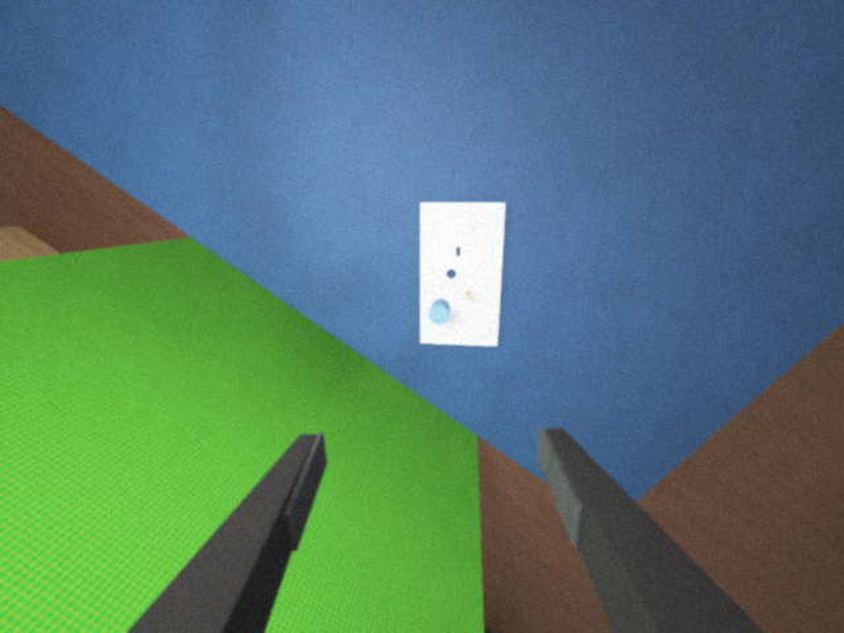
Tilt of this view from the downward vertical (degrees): 17°
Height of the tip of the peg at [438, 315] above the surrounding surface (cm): 4.2 centimetres
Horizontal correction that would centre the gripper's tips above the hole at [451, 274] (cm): 1.0 centimetres
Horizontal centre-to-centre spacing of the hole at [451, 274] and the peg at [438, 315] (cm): 4.8 centimetres
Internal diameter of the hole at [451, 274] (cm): 1.5 centimetres
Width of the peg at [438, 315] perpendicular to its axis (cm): 2.6 centimetres
